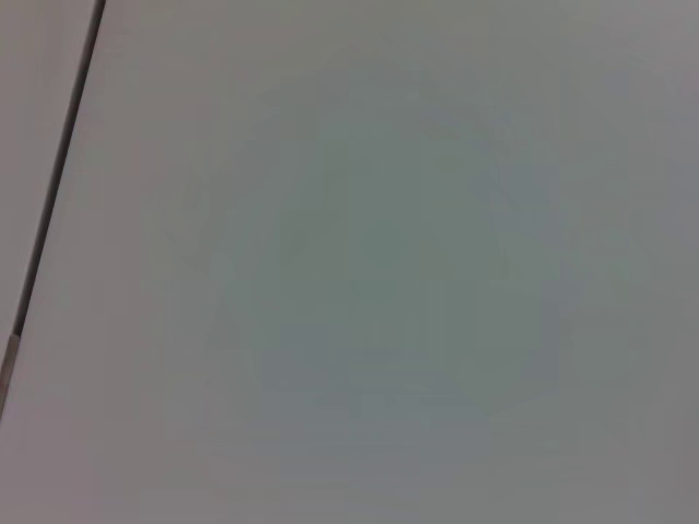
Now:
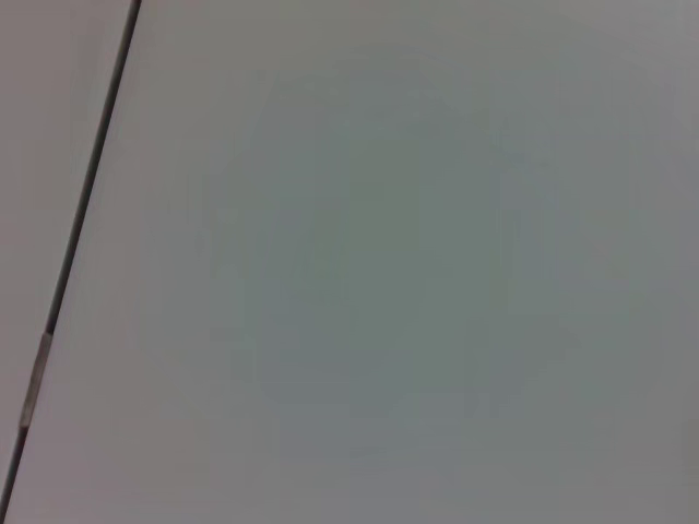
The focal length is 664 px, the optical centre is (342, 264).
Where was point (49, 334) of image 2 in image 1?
[17, 336]
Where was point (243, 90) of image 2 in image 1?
[213, 83]
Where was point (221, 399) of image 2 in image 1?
[193, 400]
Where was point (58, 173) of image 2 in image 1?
[24, 169]
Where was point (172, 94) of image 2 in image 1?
[140, 88]
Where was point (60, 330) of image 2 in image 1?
[28, 330]
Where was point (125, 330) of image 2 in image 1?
[94, 330]
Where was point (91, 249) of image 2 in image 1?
[59, 248]
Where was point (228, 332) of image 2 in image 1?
[201, 332]
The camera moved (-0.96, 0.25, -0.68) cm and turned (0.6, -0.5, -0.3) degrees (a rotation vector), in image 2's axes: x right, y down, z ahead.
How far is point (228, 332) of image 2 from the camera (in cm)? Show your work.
Same point in image 1: (201, 332)
Lens distortion: small
With the camera's turn undone = (201, 332) rotated by (-0.6, 0.5, 0.3) degrees = (207, 338)
Parallax in x = 207 - 228 = -21 px
Pixels from centre = 207 - 342 = -135 px
Depth = (focal length × move right - pixels from centre × move ahead) / parallax = (664 × (-0.96) - (-135) × (-0.68)) / (-21) = (-637.44 - 91.8) / (-21) = -729.24 / (-21) = 34.7 cm
